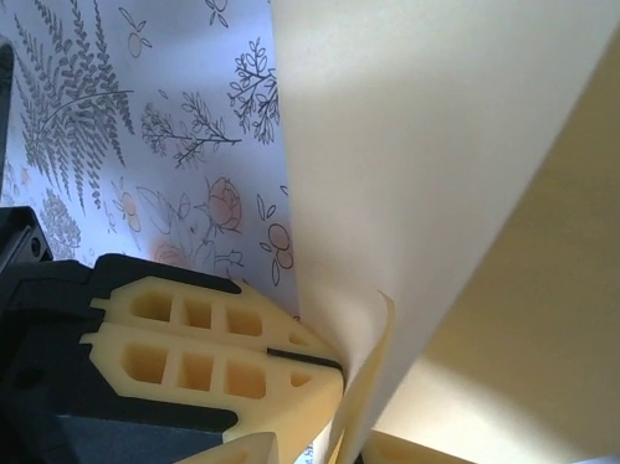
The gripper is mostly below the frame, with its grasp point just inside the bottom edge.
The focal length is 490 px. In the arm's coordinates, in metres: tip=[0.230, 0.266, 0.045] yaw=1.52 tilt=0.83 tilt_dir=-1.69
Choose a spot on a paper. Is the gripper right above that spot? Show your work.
Paper: at (433, 84)
Going straight down, the gripper lands at: (415, 382)
Gap right in the image ≈ -0.001 m
Gap up in the image ≈ 0.066 m
Image right, in the arm's axes = (cos(yaw), sin(yaw)) = (cos(1.52), sin(1.52)) = (0.051, 0.999)
Image up, in the arm's axes = (-sin(yaw), cos(yaw)) = (-0.999, 0.051)
Move = gap right × image right + gap up × image up = -0.001 × (0.051, 0.999) + 0.066 × (-0.999, 0.051) = (-0.066, 0.002) m
Target = tip + move = (0.230, 0.266) + (-0.066, 0.002) = (0.164, 0.268) m
Distance to move = √((-0.066)² + 0.002²) = 0.066 m
Lined up (within 0.02 m)? 0.066 ≥ 0.02, so no
